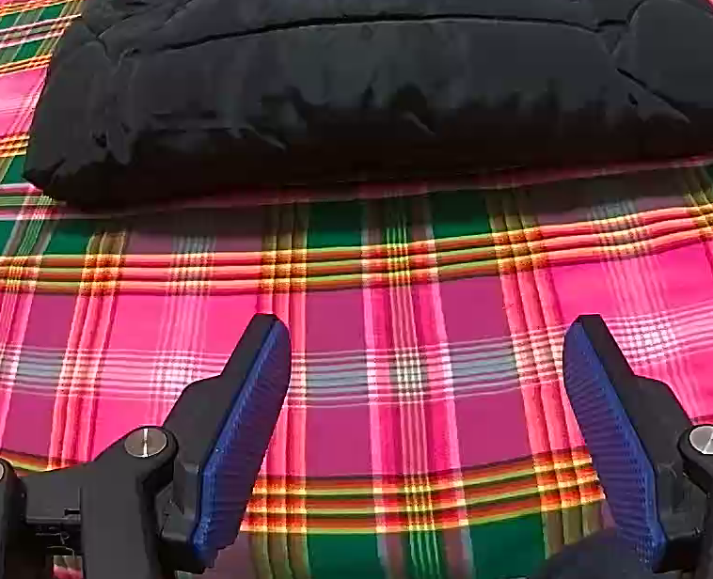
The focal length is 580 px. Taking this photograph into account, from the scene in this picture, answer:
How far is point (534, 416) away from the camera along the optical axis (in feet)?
0.889

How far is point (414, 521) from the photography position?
0.257m

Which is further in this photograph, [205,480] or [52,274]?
[52,274]

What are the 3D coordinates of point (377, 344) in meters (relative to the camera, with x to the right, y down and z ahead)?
(0.011, 0.029, 0.306)

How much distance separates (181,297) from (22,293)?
0.405 feet

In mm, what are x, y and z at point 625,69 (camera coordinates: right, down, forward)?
(156, -124, 291)

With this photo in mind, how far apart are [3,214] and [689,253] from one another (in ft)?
1.575

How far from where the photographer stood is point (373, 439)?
28.0 cm

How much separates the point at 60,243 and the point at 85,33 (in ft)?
0.514

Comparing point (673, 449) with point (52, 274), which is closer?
point (673, 449)

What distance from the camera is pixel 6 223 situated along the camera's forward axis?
0.384 meters

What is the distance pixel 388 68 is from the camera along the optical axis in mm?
298

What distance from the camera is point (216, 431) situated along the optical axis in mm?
88

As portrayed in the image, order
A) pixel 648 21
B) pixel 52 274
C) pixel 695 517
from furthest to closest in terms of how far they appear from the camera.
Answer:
1. pixel 52 274
2. pixel 648 21
3. pixel 695 517

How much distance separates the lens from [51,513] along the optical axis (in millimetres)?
74

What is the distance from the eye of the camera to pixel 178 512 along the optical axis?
0.076 meters

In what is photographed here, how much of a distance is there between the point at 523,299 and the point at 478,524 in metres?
0.124

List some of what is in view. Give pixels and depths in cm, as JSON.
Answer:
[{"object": "pink plaid bed", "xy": [522, 286], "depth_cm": 31.0}, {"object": "black padded garment", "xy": [390, 51], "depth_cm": 29.9}]
